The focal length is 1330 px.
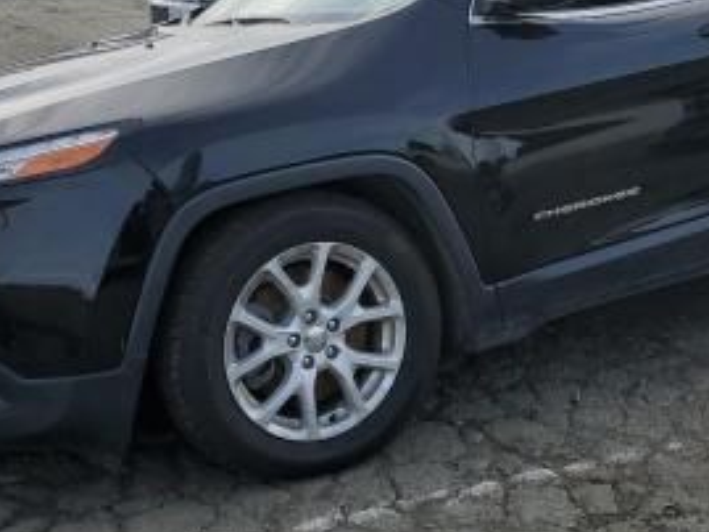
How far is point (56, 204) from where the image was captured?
10.9 feet

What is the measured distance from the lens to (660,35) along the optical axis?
3.99 m

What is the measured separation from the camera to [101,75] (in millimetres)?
3804

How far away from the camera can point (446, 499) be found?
11.8ft

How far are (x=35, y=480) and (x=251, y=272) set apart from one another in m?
0.91

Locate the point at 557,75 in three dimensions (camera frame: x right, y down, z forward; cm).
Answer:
(59, -55, 381)

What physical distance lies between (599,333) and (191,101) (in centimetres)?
192

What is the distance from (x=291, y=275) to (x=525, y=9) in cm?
103

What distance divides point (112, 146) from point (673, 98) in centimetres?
170

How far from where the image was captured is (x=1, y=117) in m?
3.59

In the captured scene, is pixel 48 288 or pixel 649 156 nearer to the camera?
pixel 48 288

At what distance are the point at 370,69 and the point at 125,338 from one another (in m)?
0.97

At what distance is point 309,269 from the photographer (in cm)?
360

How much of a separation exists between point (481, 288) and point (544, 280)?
21cm

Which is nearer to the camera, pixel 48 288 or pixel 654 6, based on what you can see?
pixel 48 288

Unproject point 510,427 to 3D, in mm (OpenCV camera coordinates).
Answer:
(467, 484, 4009)

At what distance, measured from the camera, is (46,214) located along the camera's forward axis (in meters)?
3.33

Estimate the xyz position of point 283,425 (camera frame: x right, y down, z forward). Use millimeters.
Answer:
(-189, 426, 3631)

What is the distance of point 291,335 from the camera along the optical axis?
357cm

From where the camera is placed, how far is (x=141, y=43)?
14.1 feet
